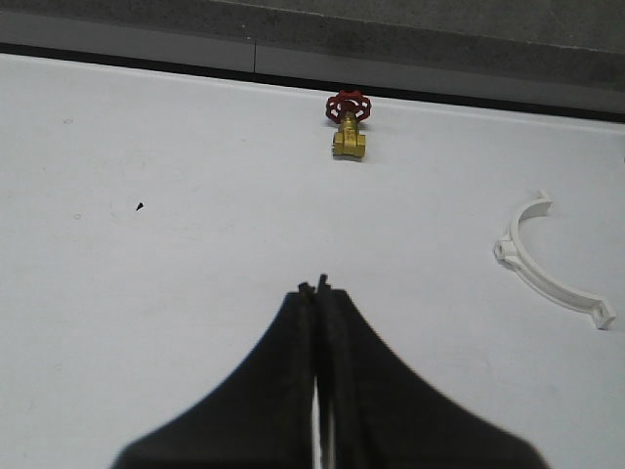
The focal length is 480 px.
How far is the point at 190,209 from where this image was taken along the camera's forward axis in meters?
0.443

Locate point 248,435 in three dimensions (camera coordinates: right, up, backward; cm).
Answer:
(-0.8, -2.9, -6.2)

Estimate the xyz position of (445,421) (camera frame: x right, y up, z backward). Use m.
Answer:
(0.018, -0.029, -0.067)

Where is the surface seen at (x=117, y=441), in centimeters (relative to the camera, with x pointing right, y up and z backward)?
(-12.2, -14.3, -30.2)

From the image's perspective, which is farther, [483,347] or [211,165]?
[211,165]

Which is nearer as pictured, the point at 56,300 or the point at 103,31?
the point at 56,300

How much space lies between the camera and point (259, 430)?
0.063 m

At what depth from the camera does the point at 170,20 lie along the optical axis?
549 mm

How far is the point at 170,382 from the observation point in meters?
0.331

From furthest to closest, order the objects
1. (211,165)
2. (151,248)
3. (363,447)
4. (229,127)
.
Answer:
(229,127), (211,165), (151,248), (363,447)

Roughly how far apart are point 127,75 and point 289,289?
0.353 metres

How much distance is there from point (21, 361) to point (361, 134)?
0.365 m

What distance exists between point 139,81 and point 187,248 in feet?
0.867

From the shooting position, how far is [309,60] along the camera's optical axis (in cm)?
58.5

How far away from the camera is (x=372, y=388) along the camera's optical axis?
0.249 ft

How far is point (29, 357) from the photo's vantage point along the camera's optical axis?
331mm

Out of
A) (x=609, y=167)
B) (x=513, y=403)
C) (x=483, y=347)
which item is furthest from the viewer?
(x=609, y=167)

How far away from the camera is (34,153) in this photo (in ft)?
1.531

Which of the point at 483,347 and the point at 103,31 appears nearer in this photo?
the point at 483,347

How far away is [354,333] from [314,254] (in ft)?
1.076

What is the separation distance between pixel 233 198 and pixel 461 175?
0.250 m

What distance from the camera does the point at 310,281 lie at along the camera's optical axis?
0.405 metres

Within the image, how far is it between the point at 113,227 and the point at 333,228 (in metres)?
0.195
